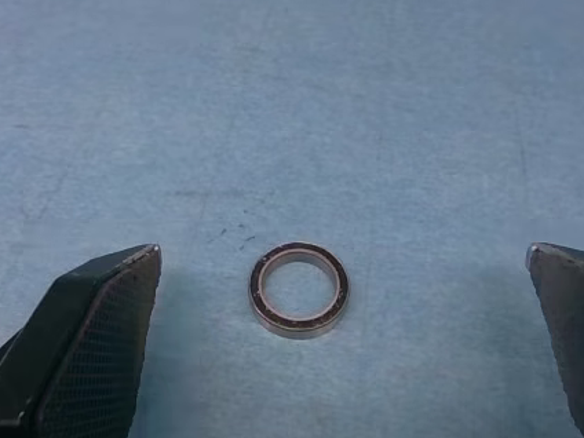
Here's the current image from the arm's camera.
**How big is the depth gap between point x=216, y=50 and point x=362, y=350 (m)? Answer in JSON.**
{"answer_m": 0.057}

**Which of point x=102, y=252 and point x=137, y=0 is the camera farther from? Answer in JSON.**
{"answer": "point x=137, y=0"}

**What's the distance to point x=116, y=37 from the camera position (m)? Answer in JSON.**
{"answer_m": 0.171}

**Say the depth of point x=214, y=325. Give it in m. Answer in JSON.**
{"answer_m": 0.113}

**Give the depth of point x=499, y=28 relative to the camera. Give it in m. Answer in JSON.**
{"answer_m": 0.181}

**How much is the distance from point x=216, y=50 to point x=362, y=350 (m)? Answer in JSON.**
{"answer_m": 0.105}

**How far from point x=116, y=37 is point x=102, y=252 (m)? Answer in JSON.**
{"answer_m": 0.082}

